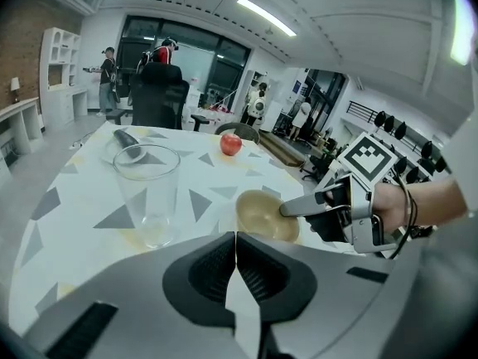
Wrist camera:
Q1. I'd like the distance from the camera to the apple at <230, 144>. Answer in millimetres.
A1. 421 mm.

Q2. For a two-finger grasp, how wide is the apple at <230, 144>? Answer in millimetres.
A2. 75 mm.

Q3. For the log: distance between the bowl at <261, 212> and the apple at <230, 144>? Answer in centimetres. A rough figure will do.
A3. 27 cm.

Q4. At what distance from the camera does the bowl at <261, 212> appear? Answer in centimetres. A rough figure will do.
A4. 22 cm.

